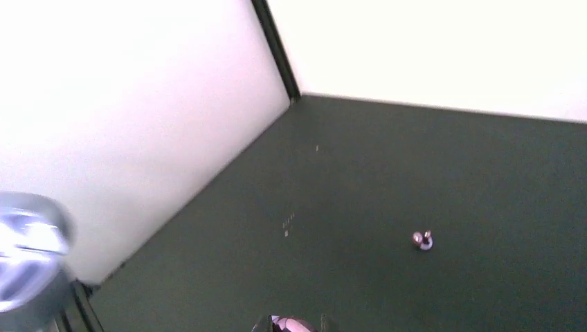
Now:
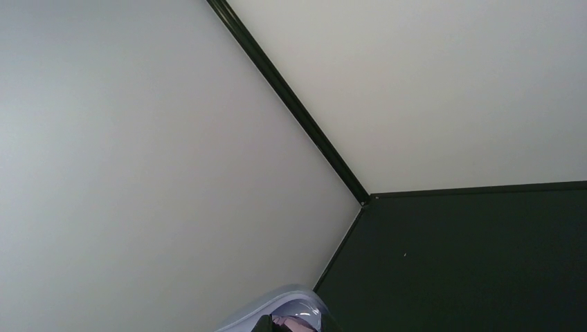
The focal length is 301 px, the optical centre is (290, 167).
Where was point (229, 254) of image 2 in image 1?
[136, 109]
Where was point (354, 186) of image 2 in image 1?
[288, 79]
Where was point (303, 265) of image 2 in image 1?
[217, 143]
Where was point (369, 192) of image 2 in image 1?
[301, 89]
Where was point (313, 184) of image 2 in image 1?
[247, 63]
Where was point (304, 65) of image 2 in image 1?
out of view
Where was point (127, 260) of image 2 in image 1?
out of view
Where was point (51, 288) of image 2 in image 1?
out of view
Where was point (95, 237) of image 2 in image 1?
out of view
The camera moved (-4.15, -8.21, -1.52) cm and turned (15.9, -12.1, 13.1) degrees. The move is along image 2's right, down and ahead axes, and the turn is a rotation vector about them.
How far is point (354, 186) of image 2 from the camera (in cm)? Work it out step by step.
Same point in image 1: (288, 79)
Lens distortion: small
Without the rotation = (288, 79) rotated by (-15.9, 12.1, -13.1) degrees = (341, 159)
Shift in y = 159 - 186 = -27 px
Pixels from centre = 159 - 167 = -8 px
Depth = (focal length * move down - pixels from centre * move ahead) / shift = (301 * (-8.21) - (-8) * (-1.52)) / (-27) = (-2471.21 - 12.16) / (-27) = -2483.37 / (-27) = 92.0 cm
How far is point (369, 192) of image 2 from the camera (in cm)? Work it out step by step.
Same point in image 1: (301, 89)
Lens distortion: small
Without the rotation = (301, 89) rotated by (-15.9, 12.1, -13.1) degrees = (356, 165)
Shift in y = 165 - 192 = -27 px
Pixels from centre = 165 - 167 = -2 px
Depth = (focal length * move down - pixels from centre * move ahead) / shift = (301 * (-8.21) - (-2) * (-1.52)) / (-27) = (-2471.21 - 3.04) / (-27) = -2474.25 / (-27) = 91.6 cm
